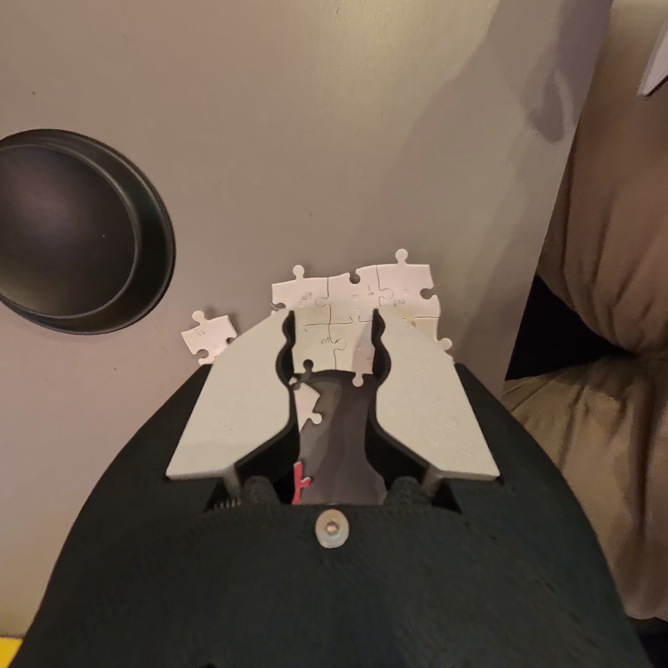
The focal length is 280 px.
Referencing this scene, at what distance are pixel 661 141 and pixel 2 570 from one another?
0.457 m

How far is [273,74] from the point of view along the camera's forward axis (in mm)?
127

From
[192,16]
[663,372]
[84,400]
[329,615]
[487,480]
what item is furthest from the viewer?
[663,372]

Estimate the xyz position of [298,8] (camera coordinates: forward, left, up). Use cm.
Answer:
(12.3, 1.6, 14.3)

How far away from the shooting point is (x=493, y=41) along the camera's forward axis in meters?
0.131

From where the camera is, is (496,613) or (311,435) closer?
(496,613)

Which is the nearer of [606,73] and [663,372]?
[606,73]

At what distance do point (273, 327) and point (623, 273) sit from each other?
0.846ft

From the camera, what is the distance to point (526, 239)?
0.495 feet

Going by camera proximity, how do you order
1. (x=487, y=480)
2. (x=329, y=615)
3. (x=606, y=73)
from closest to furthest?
(x=329, y=615), (x=487, y=480), (x=606, y=73)

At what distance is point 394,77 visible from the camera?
0.430ft

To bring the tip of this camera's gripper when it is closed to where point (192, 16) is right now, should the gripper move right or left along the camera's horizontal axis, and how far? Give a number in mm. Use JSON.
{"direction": "left", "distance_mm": 61}

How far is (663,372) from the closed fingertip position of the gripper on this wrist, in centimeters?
31.1

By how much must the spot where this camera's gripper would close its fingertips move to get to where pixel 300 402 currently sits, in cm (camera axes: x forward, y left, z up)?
(1.4, 1.9, -4.8)

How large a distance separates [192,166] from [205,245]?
0.117ft

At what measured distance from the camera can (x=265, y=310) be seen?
14.7 centimetres

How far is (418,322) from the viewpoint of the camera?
0.149 meters

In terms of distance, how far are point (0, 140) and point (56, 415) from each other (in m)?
0.130

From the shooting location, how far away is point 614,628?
4.1 cm

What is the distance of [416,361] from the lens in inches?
3.65

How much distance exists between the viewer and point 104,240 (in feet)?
0.404

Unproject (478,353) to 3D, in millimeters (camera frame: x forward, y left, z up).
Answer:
(162, -84, -11)

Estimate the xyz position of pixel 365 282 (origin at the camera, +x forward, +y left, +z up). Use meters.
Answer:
(0.144, -0.016, 0.027)

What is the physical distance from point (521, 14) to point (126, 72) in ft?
0.592

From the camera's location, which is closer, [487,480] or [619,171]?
[487,480]

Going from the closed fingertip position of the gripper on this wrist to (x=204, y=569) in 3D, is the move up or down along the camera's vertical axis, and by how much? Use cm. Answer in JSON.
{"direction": "down", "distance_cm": 4.7}

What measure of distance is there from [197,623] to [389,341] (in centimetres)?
8.3
